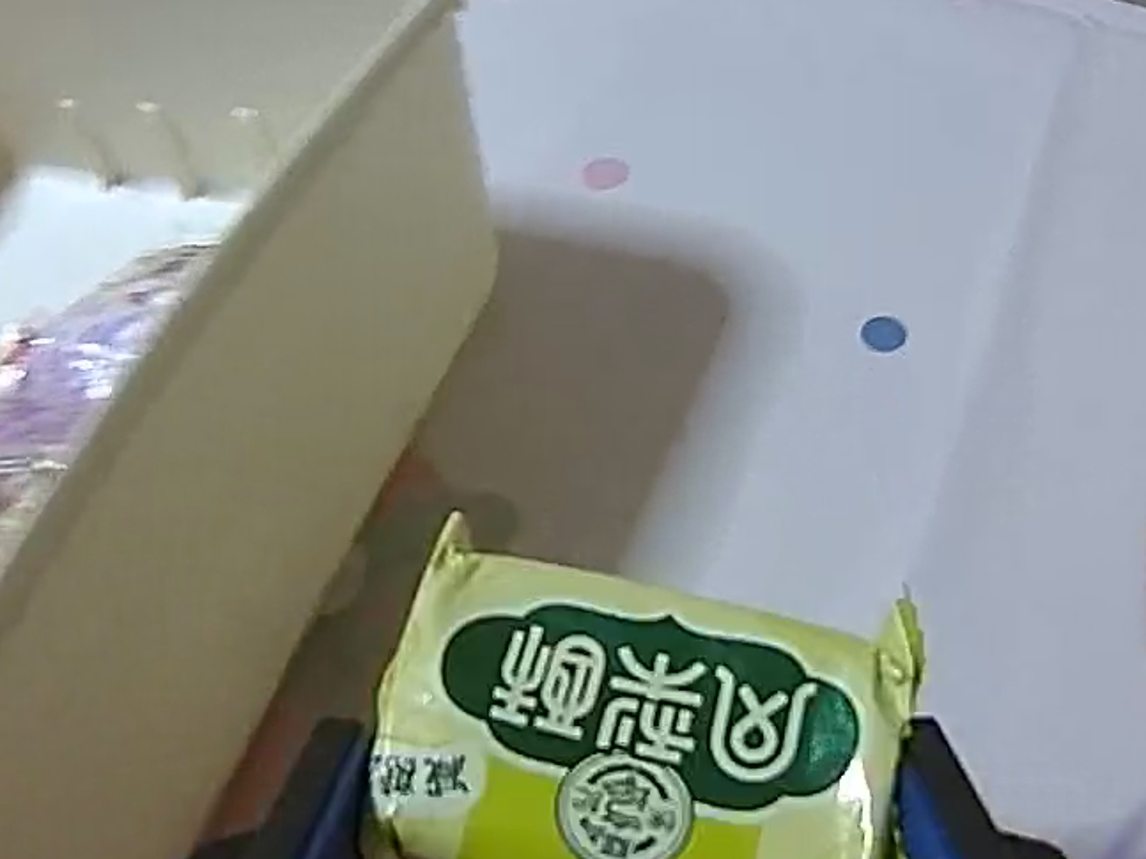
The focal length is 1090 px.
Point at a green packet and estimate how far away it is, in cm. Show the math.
Position in the image: (587, 744)
Edge pixels: (378, 721), (892, 815)
Size in pixels = √((892 - 378)² + (815 - 721)²) = 523 px
Actual size ≈ 5.3 cm
Depth = focal length × actual size / size in pixels = 1090 × 5.3 / 523 = 11.0 cm
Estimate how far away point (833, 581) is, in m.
0.207
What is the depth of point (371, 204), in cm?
18.8
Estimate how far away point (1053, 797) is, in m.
0.177
